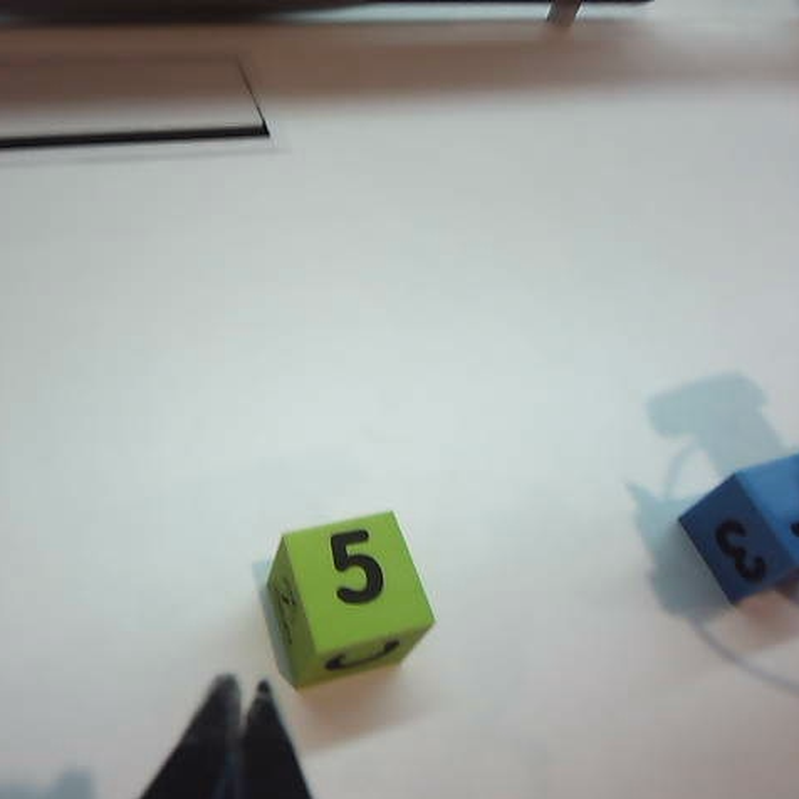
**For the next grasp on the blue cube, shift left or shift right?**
Right.

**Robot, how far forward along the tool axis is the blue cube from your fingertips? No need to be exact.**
0.22 m.

